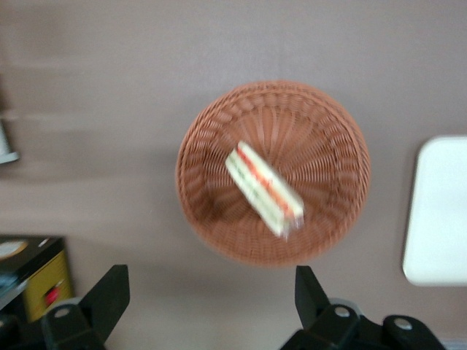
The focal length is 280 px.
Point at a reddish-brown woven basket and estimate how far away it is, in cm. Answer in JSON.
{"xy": [295, 127], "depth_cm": 44.8}
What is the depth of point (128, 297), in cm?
15.1
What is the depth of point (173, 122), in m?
0.468
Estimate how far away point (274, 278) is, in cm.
53.6
